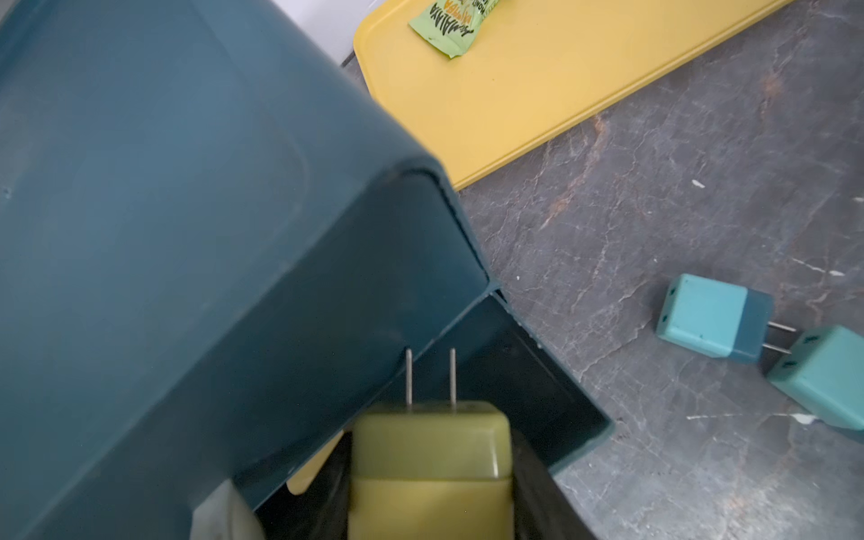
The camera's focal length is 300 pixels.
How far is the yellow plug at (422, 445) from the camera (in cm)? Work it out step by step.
Actual span ≈ 4.0 cm
Opposite edges: (352, 445), (511, 445)
Apparent span = 511 - 352 = 159 px
Depth = focal length × actual span / apparent span = 300 × 4.0 / 159 = 7.5 cm
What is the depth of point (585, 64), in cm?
27.3
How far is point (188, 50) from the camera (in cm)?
6.9
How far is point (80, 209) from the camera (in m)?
0.069
